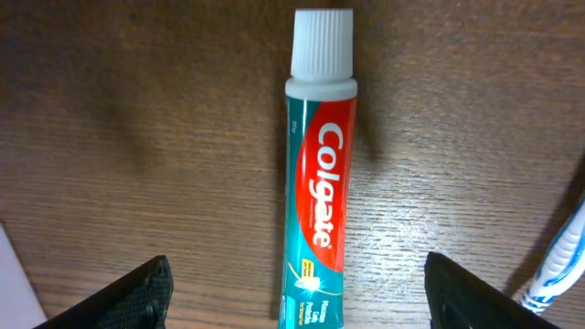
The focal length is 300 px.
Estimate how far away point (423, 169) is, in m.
0.115
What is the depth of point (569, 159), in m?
0.111
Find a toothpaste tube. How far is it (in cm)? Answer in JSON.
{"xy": [322, 86], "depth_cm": 8.3}
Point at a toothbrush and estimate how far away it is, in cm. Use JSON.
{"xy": [561, 268], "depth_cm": 11.9}
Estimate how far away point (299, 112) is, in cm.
8.7
